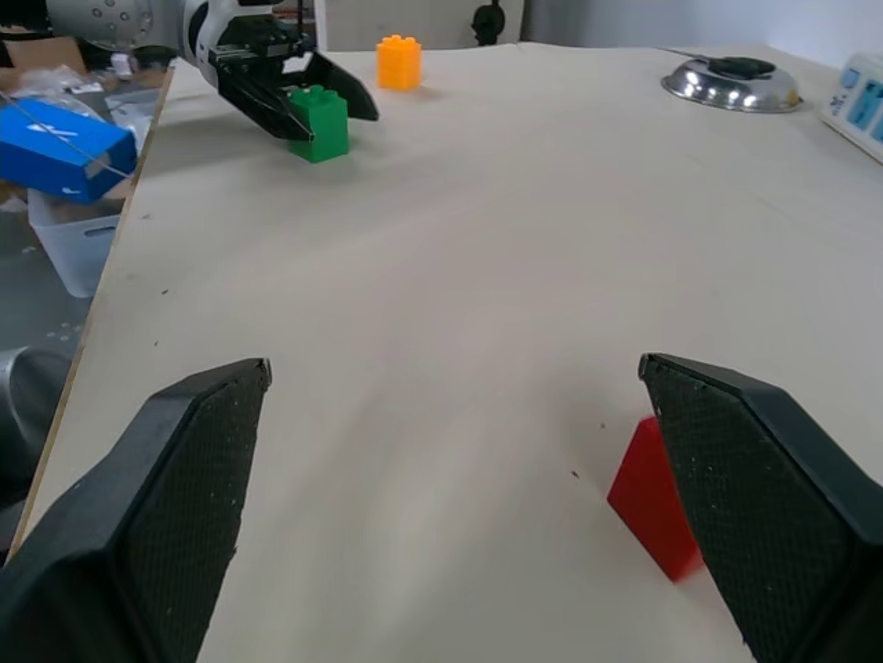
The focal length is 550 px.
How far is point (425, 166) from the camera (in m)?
0.403
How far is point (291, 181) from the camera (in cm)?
38.1
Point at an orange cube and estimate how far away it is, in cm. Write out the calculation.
Location: (396, 54)
Edge pixels: (398, 35), (398, 89)
Span in pixels = 89 − 35 = 54 px
Actual span ≈ 5.4 cm
Depth = focal length × actual span ÷ span in pixels = 550 × 5.4 ÷ 54 = 55.0 cm
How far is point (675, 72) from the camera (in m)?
0.599
